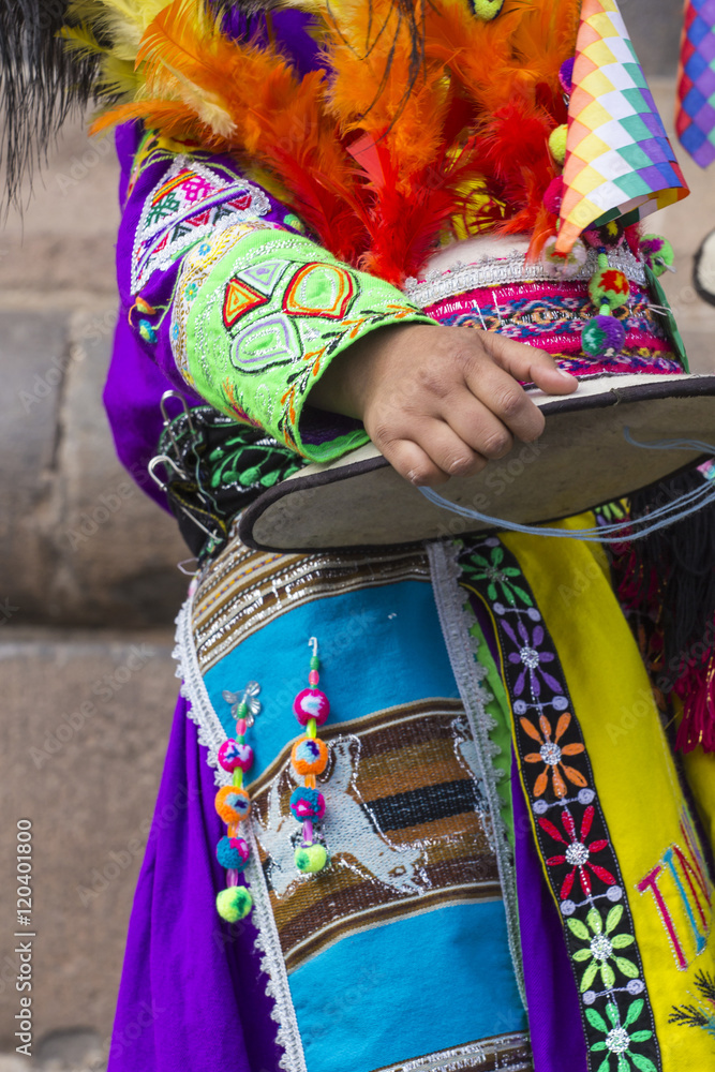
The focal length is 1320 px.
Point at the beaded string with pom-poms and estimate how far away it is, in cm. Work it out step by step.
Position in the image: (237, 805)
Edges: (231, 921), (252, 681)
Size in the image = sqrt((252 - 231)^2 + (921 - 681)^2) = 241 px
Real size: about 15.0 cm
Depth = focal length * real size / size in the image = 1320 * 15.0 / 241 = 82.2 cm
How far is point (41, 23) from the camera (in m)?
0.871
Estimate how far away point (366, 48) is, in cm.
79.7
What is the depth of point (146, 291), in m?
0.809
